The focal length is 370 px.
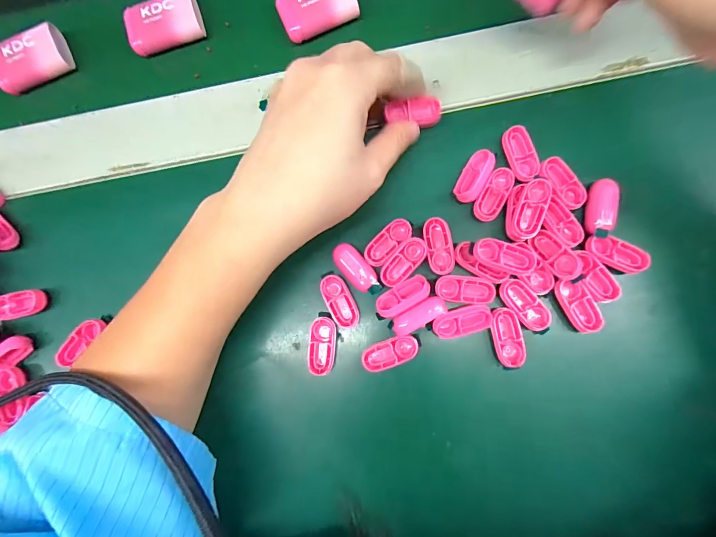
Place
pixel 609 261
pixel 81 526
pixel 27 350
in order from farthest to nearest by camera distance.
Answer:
1. pixel 27 350
2. pixel 609 261
3. pixel 81 526

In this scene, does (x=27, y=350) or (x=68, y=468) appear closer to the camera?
(x=68, y=468)

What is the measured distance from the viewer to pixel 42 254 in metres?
0.242

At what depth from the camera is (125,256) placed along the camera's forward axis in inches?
10.20

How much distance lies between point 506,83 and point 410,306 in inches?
6.39

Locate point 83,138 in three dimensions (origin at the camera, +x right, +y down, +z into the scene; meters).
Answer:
(-0.184, -0.087, 0.246)

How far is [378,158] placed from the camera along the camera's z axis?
0.193 metres

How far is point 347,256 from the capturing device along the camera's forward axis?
0.223m

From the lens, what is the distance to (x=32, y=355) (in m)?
0.240

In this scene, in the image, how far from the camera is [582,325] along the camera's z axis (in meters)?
0.212

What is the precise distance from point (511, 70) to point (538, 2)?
0.053 metres

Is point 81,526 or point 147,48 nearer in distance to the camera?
point 81,526

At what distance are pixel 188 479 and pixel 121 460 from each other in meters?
0.048

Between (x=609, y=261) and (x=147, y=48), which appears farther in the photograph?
(x=147, y=48)

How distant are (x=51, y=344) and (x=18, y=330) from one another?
0.027 meters

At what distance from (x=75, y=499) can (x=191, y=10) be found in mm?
289

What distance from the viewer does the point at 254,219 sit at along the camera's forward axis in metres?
0.166

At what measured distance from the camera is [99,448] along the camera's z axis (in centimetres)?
14.9

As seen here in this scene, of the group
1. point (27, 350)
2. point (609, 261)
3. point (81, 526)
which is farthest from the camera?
point (27, 350)

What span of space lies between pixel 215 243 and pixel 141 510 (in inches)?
4.50

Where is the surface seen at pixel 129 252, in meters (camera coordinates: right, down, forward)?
(-0.162, -0.011, 0.261)

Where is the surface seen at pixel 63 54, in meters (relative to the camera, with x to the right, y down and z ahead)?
(-0.210, -0.153, 0.262)

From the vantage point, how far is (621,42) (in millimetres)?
238
